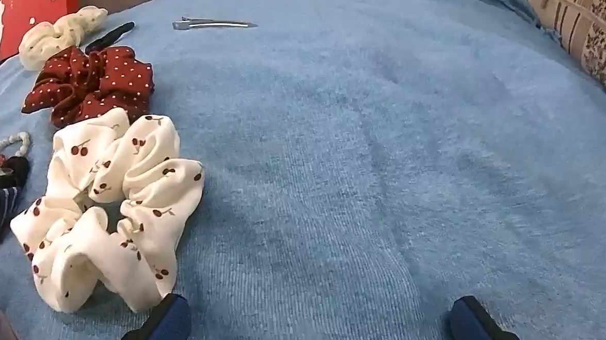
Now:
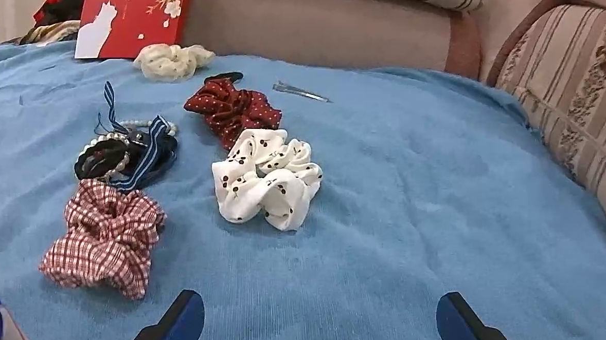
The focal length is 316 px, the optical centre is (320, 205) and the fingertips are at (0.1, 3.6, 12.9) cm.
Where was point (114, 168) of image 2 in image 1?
out of view
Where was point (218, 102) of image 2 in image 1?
[57, 87]
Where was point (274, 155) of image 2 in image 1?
[96, 170]
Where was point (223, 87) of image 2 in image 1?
[67, 60]
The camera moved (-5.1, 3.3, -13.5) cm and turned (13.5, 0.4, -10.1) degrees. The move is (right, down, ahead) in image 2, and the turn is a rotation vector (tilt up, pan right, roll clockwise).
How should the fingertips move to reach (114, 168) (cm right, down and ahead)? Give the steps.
Same point in image 1: out of view, so can't triangulate
Depth by eye ≈ 22.8 cm
Right of the camera ≈ -17.6 cm
Down from the camera ≈ -3.2 cm
Offset = (right, down, depth) - fingertips = (-17.6, -3.2, 22.8) - (0.1, 3.6, 12.9) = (-17.7, -6.8, 9.9) cm
Between the fingers? no
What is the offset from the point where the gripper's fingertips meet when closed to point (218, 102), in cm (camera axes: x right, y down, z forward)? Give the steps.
Same point in image 1: (57, 87)
Lens distortion: too large to triangulate
Depth by eye ≈ 28.2 cm
Right of the camera ≈ -9.8 cm
Down from the camera ≈ -9.9 cm
Offset = (right, down, depth) - fingertips = (-9.8, -9.9, 28.2) - (0.1, 3.6, 12.9) = (-9.9, -13.5, 15.3) cm
Between the fingers? no
